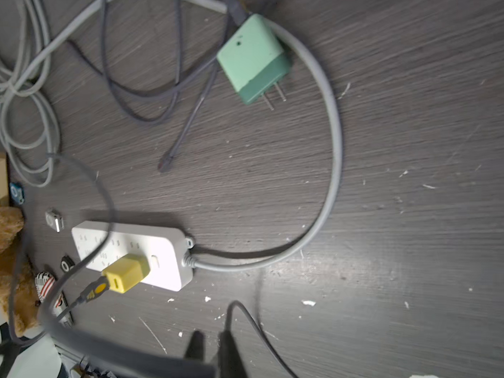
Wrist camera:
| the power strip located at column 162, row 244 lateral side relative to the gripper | left |
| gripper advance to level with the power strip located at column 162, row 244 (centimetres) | 18 |
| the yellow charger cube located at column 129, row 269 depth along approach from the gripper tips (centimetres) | 17 |
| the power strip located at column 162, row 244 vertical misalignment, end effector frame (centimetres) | down by 9 |
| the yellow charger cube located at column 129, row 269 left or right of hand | left |
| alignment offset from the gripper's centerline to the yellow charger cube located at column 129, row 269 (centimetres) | left by 11; down by 11 |
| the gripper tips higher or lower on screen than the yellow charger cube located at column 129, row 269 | lower |
